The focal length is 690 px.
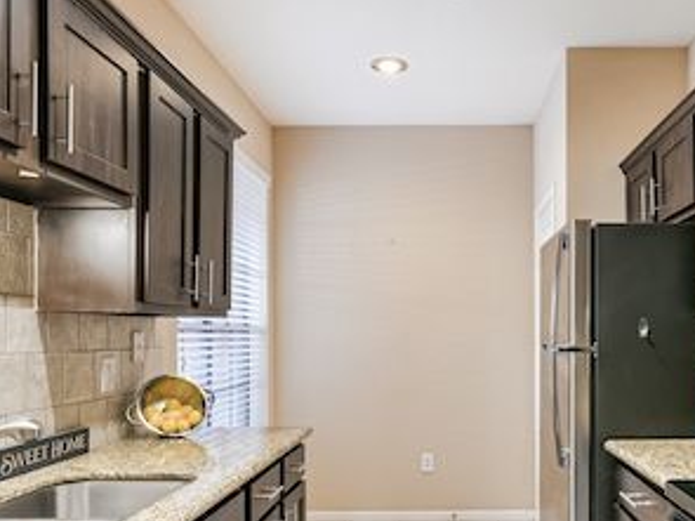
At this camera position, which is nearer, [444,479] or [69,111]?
[69,111]

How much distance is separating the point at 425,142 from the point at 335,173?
0.66 metres

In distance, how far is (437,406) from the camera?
15.4 feet

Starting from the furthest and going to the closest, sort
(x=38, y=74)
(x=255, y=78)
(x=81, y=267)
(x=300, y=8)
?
1. (x=255, y=78)
2. (x=300, y=8)
3. (x=81, y=267)
4. (x=38, y=74)

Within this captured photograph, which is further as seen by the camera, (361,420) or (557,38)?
(361,420)

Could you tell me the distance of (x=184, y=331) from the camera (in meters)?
3.55

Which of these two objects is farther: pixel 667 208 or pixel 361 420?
pixel 361 420

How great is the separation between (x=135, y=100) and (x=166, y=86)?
0.25 metres

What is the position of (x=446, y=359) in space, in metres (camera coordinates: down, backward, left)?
(0.69, -4.70, -0.70)

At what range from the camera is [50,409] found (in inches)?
91.5

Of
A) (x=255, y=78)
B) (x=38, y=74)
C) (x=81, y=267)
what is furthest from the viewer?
(x=255, y=78)

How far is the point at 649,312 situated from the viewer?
2407mm

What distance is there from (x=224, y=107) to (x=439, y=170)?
4.98ft

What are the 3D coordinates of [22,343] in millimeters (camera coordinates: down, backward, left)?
(260, -2207, 948)

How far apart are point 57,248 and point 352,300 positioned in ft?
8.94

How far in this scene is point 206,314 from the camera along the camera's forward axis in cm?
295

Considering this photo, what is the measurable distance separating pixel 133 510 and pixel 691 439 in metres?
1.88

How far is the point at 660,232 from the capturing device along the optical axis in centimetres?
246

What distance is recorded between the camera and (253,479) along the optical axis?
7.08ft

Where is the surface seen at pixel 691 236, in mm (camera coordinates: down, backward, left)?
(-89, -2431, -1274)

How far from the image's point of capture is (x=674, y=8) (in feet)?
10.2

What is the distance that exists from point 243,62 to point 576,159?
1.87 m

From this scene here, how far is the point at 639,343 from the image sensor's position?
240 centimetres
